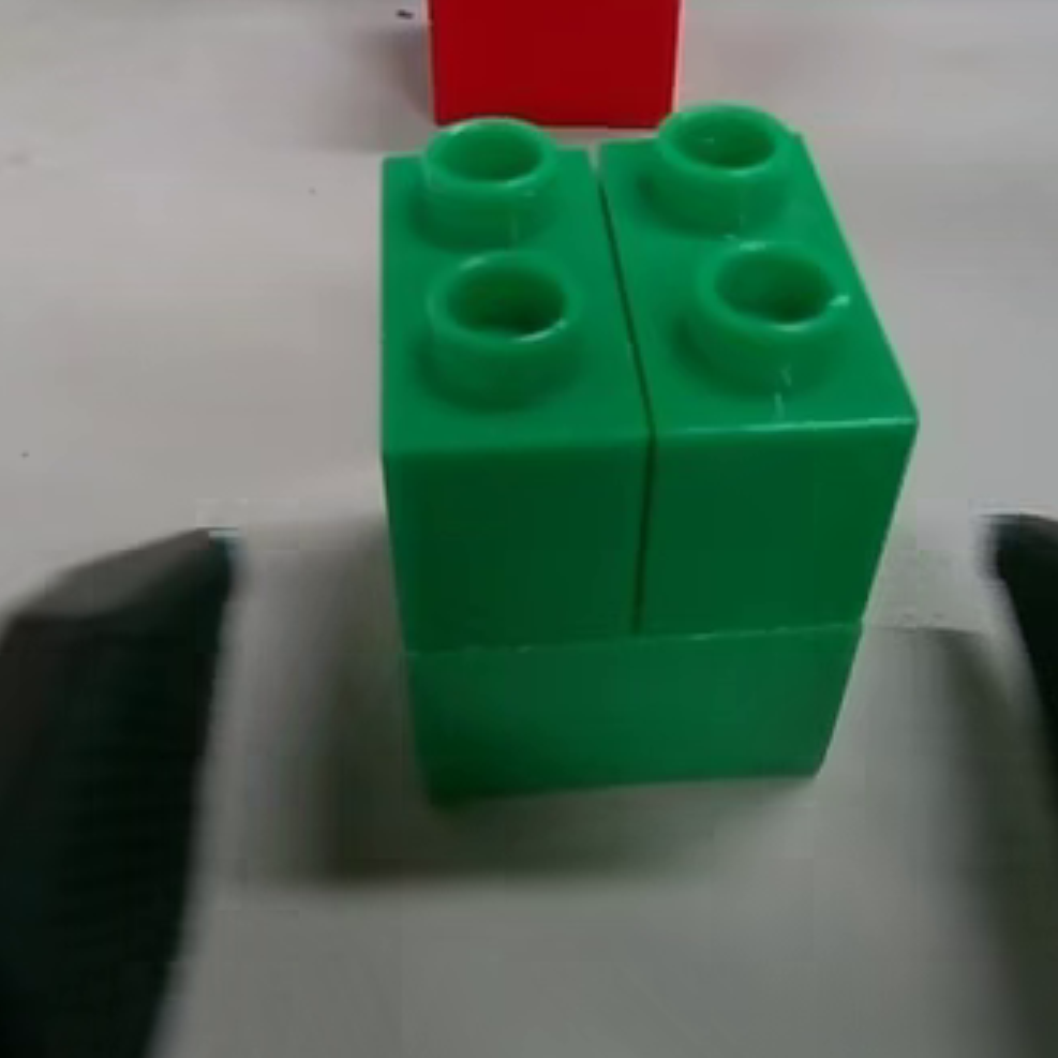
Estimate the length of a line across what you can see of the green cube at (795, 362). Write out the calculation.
Actual span ≈ 1.7 cm
Endpoints: (640, 375), (890, 355)
Apparent span = √((890 - 640)² + (375 - 355)²) = 251 px
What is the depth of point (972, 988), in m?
0.087
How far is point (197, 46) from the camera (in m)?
0.190
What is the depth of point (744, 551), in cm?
8.3
